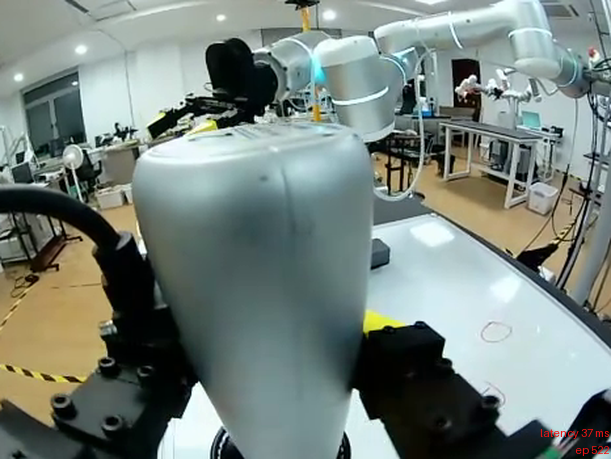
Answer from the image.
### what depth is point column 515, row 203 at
8 ft

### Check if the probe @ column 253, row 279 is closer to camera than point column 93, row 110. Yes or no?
Yes

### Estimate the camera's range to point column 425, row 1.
9 ft

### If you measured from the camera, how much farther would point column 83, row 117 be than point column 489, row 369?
11 ft

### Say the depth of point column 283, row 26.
13 ft

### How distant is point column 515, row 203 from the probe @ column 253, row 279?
11 ft

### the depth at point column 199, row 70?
13 ft

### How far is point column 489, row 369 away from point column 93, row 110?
19 ft

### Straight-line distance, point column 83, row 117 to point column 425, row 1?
21 ft

